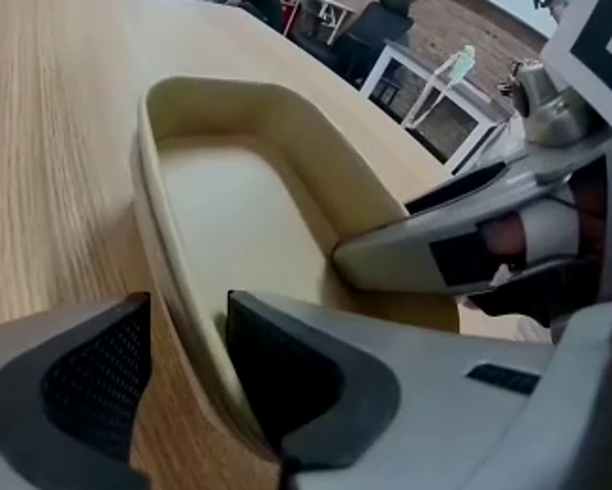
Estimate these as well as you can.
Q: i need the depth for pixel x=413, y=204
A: Approximately 6.8 inches.
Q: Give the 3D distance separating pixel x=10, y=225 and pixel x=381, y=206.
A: Approximately 8.0 inches.
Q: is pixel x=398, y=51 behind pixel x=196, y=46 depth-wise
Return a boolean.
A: True
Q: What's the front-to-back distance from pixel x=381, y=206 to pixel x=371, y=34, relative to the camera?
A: Approximately 64.0 inches.
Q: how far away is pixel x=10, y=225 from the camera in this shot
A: Approximately 3.6 inches.
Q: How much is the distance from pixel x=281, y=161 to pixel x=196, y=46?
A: Approximately 10.6 inches.
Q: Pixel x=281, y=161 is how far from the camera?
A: Approximately 7.2 inches.
